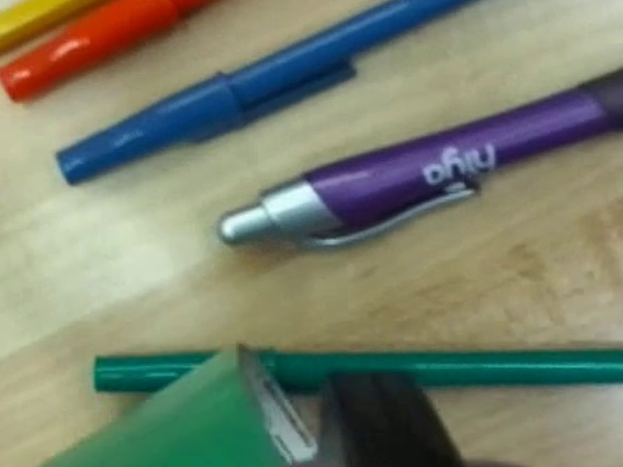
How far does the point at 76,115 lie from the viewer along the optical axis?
22.3cm

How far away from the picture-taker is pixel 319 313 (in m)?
0.229

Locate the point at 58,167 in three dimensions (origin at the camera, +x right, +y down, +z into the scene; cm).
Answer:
(-5.3, -1.4, 21.5)

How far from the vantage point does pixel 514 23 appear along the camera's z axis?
0.229m

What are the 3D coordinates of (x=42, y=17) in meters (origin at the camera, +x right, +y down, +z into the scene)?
(-0.056, -0.045, 0.215)

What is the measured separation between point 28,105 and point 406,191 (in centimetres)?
8.3

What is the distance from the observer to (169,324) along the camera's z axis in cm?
22.6

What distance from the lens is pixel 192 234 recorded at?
226 millimetres

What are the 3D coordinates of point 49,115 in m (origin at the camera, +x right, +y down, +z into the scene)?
(-0.057, -0.026, 0.222)

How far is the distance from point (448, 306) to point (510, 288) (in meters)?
0.014

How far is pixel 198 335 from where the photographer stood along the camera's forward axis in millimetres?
227

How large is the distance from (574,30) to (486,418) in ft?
0.280

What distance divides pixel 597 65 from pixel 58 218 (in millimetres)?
120

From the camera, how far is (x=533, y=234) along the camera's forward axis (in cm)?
23.2

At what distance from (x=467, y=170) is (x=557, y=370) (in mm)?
48

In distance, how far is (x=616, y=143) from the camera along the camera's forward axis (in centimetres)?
23.2

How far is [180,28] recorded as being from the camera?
22.3cm

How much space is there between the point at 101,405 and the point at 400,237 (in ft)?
0.250
